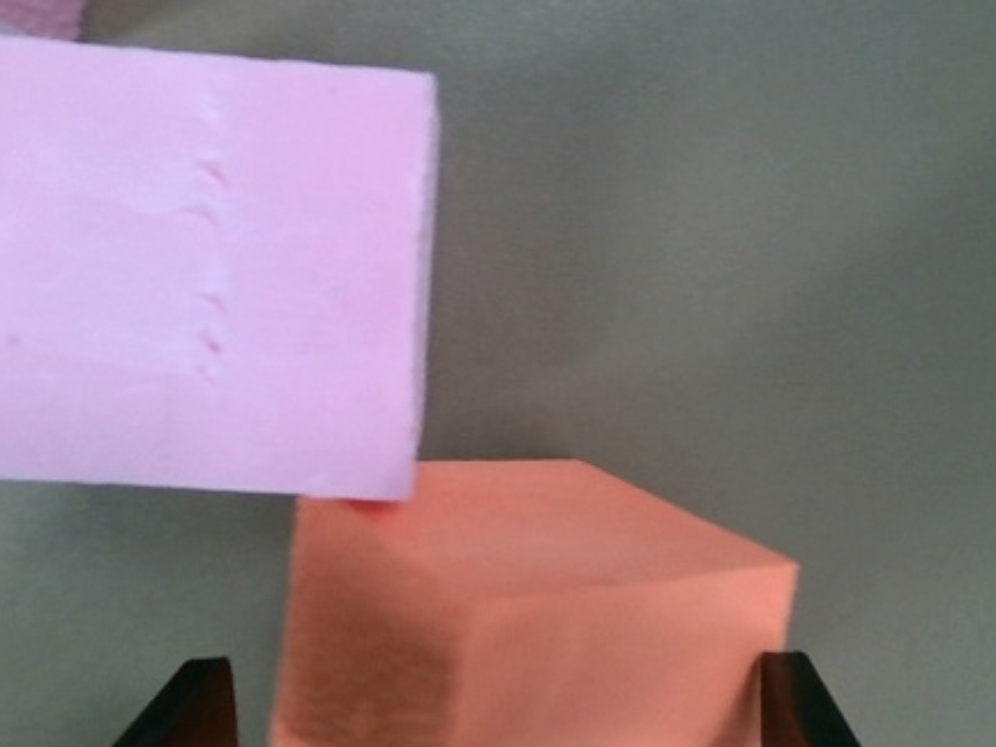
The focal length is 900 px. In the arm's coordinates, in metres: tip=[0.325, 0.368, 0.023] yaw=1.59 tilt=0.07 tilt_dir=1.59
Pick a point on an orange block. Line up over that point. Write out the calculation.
Orange block: pixel (517, 704)
Where the gripper would land: (497, 669)
Gap right in the picture ≈ 0.002 m
Gap up in the picture ≈ 0.016 m (measured parallel to the ground, though from here the point appears below the landing spot)
Picture right, in the arm's axes = (cos(yaw), sin(yaw)) = (cos(1.59), sin(1.59)) = (-0.019, 1.000)
Picture up, in the arm's axes = (-sin(yaw), cos(yaw)) = (-1.000, -0.019)
Move = gap right × picture right + gap up × picture up = 0.002 × (-0.019, 1.000) + 0.016 × (-1.000, -0.019) = (-0.016, 0.002) m
Goal = tip + move = (0.325, 0.368) + (-0.016, 0.002) = (0.309, 0.370) m
Distance to move = √((-0.016)² + 0.002²) = 0.016 m
Lined up already (within 0.02 m)? 0.016 < 0.02, so yes
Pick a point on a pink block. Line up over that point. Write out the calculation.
Pink block: pixel (194, 231)
Where the gripper would land: (497, 669)
Gap right in the picture ≈ -0.039 m
Gap up in the picture ≈ 0.081 m
Picture right, in the arm's axes = (cos(yaw), sin(yaw)) = (cos(1.59), sin(1.59)) = (-0.019, 1.000)
Picture up, in the arm's axes = (-sin(yaw), cos(yaw)) = (-1.000, -0.019)
Move = gap right × picture right + gap up × picture up = -0.039 × (-0.019, 1.000) + 0.081 × (-1.000, -0.019) = (-0.080, -0.041) m
Goal = tip + move = (0.325, 0.368) + (-0.080, -0.041) = (0.245, 0.327) m
Distance to move = √((-0.080)² + (-0.041)²) = 0.090 m
Lined up already (within 0.02 m)? 0.090 ≥ 0.02, so no
